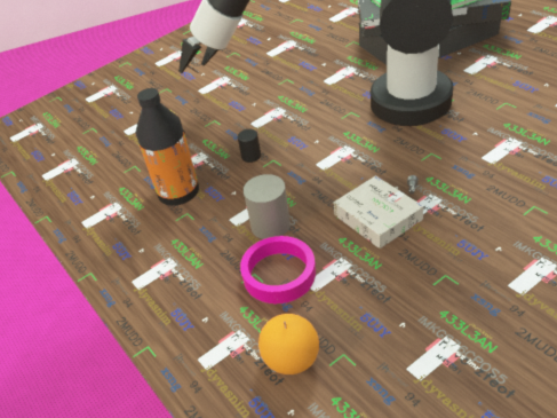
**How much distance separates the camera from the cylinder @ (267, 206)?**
30.5 inches

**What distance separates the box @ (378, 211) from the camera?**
31.3 inches

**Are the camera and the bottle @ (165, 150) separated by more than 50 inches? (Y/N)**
N

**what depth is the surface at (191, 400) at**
25.4 inches

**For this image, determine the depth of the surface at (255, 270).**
30.6 inches

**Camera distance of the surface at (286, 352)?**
24.3 inches

